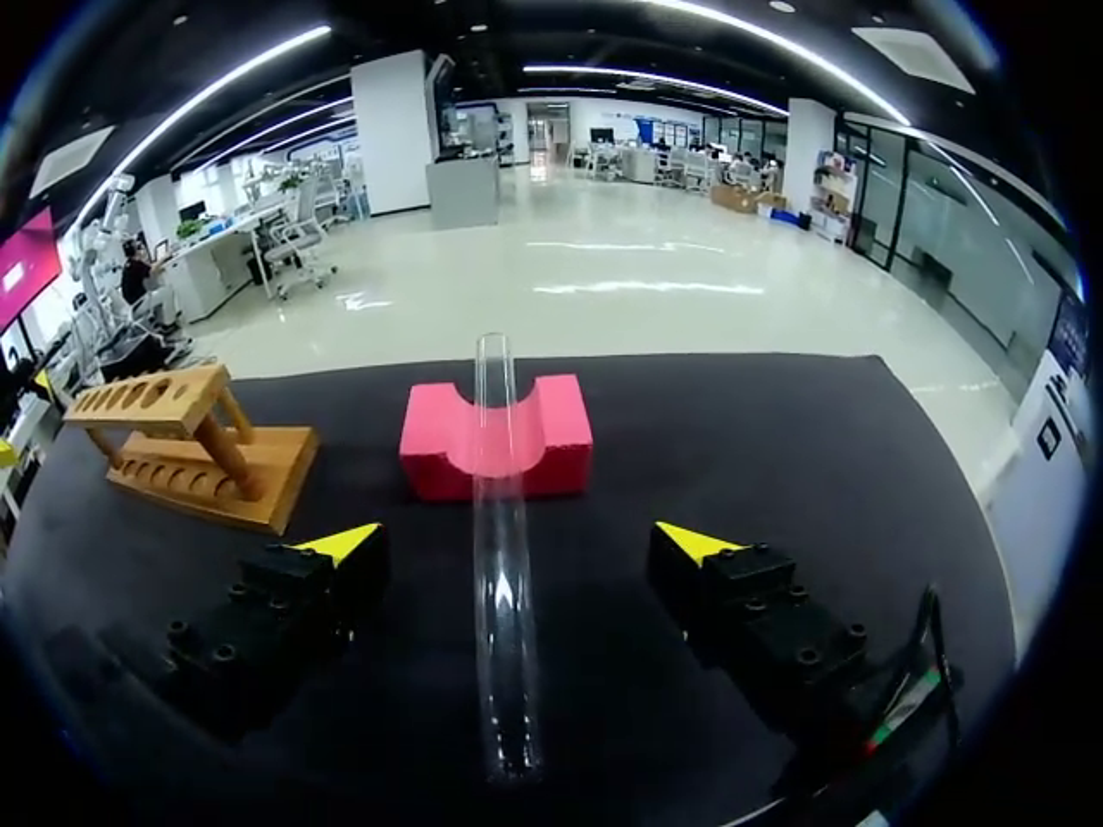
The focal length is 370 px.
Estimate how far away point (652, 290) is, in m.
2.248
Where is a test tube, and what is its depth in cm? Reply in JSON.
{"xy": [504, 581], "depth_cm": 13.2}
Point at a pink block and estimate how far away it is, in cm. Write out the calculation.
Pixel: (554, 440)
Opposite edges: (401, 444), (590, 433)
Size in the image = √((590 − 401)² + (444 − 433)²) = 189 px
True size ≈ 7.8 cm
Distance from the camera = focal length × true size / size in the image = 370 × 7.8 / 189 = 15.3 cm
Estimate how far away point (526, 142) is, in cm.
499.5
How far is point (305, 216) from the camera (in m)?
2.326
